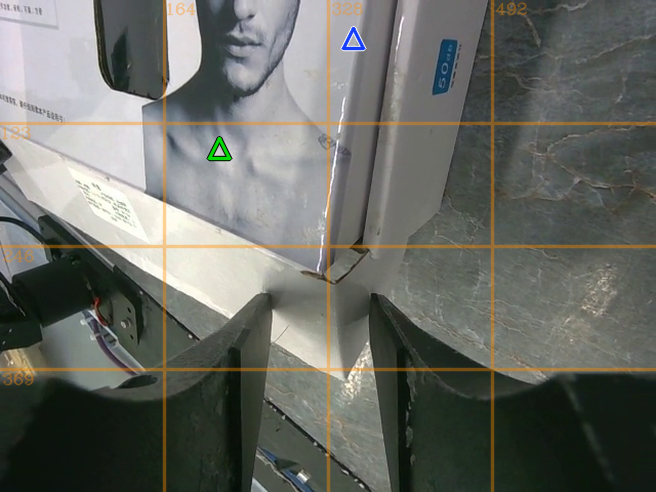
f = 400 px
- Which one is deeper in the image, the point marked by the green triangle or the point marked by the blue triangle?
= point marked by the green triangle
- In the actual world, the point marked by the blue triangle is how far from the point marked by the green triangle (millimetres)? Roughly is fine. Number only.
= 57
